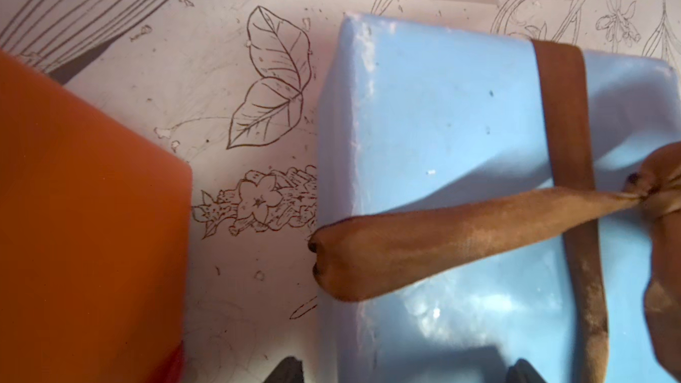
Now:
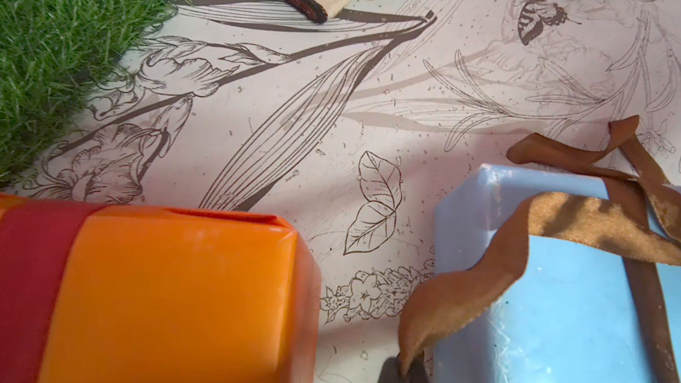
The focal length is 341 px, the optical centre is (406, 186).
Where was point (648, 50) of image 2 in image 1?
out of view
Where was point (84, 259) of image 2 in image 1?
out of view
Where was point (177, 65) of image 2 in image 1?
out of view
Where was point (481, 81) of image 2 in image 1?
out of view
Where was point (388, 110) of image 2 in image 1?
out of view
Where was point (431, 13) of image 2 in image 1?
out of view
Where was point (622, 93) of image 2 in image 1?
out of view
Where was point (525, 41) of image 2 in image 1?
out of view
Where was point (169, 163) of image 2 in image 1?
out of view
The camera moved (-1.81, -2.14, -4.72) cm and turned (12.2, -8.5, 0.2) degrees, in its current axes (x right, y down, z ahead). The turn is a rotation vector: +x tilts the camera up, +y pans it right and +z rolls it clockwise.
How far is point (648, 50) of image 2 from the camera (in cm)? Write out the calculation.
Match in image 1: out of view, so can't triangulate
Estimated depth ≈ 31.2 cm
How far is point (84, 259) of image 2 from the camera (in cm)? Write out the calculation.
Match in image 1: out of view, so can't triangulate
Estimated depth ≈ 8.8 cm
